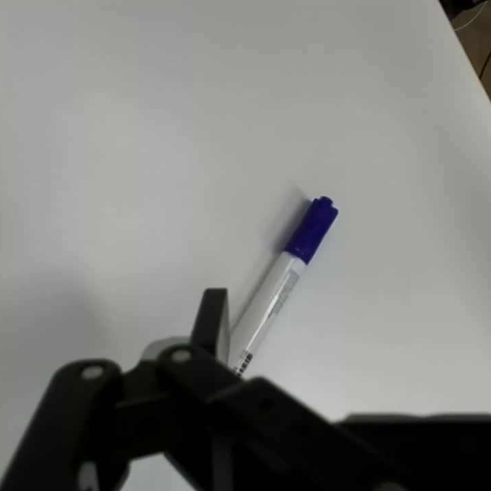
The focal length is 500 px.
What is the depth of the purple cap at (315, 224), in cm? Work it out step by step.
True size: about 3.8 cm
Endpoints: (296, 256), (330, 199)
Size in the image = sqrt((330 - 296)^2 + (256 - 199)^2) = 66 px
Depth = focal length * true size / size in the image = 500 * 3.8 / 66 = 28.8 cm
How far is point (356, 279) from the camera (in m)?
0.304
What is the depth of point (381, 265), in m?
0.315
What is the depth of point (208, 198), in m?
0.249
